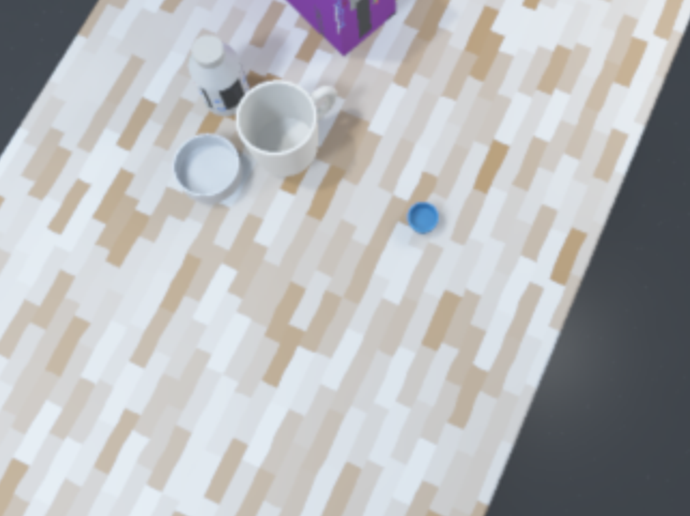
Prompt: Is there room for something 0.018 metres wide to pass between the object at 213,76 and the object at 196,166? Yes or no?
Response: Yes.

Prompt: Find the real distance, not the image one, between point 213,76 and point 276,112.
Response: ~0.086 metres.

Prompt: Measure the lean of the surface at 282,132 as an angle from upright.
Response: ~89°.

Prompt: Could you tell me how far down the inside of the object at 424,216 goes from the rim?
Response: ~0.012 metres.

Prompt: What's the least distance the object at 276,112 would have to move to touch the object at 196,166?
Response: ~0.012 metres.

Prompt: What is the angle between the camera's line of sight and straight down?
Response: ~16°.

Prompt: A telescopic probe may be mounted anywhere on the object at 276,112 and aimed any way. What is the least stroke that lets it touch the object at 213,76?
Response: ~0.024 metres.

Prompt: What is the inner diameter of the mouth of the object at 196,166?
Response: ~0.062 metres.

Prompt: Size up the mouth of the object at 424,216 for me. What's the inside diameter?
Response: ~0.028 metres.

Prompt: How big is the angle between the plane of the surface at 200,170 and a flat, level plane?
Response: ~0°.

